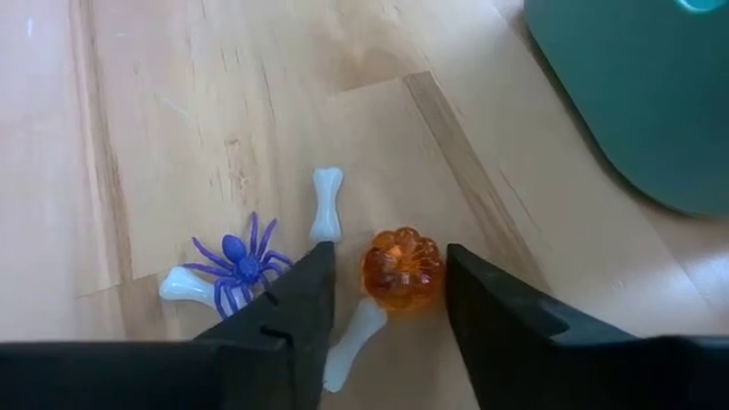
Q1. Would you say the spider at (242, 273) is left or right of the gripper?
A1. left

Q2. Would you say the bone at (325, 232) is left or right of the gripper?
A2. left

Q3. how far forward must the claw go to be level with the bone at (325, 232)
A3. 0.3 in

